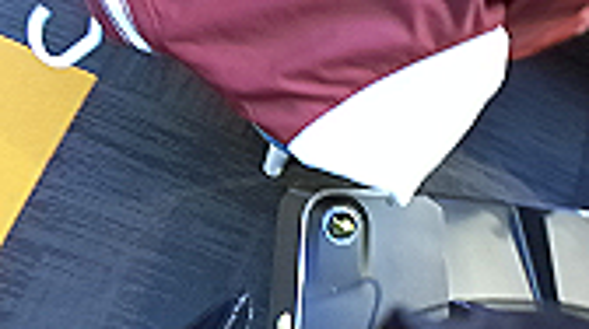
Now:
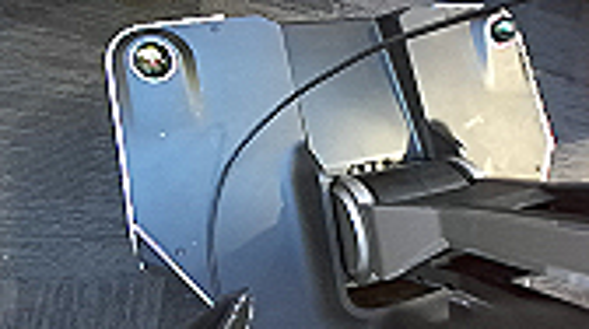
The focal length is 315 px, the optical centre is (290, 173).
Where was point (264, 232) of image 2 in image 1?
out of view
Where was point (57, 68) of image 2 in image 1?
[223, 170]
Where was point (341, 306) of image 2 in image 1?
out of view
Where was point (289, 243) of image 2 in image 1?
out of view
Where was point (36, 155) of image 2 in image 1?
[185, 237]
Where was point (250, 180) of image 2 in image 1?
out of view
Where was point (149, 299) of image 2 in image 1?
out of view
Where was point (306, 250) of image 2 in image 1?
out of view
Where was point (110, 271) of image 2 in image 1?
out of view
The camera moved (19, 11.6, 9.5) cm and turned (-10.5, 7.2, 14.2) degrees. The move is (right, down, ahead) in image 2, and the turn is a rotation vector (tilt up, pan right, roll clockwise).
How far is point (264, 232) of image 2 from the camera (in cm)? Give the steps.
In image 1: out of view, so can't triangulate
Depth ~ 39.3 cm
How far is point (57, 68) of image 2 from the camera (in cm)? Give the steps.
In image 1: (223, 170)
Lens distortion: small
With the camera's turn undone = (223, 170) rotated by (10.5, -7.2, -14.2) degrees = (173, 134)
Disparity in x = 173 - 57 = 116 px
Pixels from centre = 173 - 290 = -117 px
Depth = (focal length * move right - pixels from centre * move ahead) / disparity = (315 * 19 - (-117) * 9.5) / 116 = (5985 - (-1111.5)) / 116 = 7096.5 / 116 = 61.2 cm
